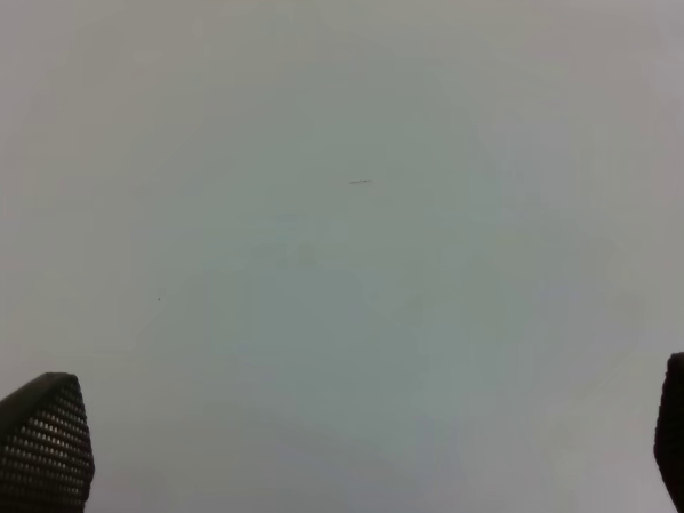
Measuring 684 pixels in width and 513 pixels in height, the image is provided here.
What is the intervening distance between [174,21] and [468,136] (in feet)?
0.803

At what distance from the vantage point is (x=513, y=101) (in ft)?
1.603

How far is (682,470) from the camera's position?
0.112 metres

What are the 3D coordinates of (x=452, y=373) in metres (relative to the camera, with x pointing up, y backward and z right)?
(-0.064, -0.381, 0.061)

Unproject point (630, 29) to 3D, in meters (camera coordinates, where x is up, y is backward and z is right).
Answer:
(0.171, -0.525, 0.217)

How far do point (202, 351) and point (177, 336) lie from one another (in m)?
0.018

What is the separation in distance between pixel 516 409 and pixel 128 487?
20.3 cm

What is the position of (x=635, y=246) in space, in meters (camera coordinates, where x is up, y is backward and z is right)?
(0.006, -0.422, 0.178)

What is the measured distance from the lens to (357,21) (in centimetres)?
53.7

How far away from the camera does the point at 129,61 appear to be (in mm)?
516

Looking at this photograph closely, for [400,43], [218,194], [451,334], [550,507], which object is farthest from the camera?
[400,43]

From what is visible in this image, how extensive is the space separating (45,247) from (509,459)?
0.979 feet

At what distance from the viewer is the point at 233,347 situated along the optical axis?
39.4 centimetres

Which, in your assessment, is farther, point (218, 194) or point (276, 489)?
point (218, 194)

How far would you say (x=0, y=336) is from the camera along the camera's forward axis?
1.317 ft

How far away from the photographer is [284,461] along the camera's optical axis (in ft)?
1.176

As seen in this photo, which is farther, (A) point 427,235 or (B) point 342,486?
(A) point 427,235

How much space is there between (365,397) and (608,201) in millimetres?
201

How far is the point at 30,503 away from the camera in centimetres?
10.3

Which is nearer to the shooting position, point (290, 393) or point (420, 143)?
point (290, 393)

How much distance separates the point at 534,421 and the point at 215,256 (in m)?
0.207

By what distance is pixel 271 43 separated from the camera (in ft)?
1.720

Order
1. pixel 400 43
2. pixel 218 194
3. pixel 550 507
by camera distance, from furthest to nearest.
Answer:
pixel 400 43 > pixel 218 194 > pixel 550 507
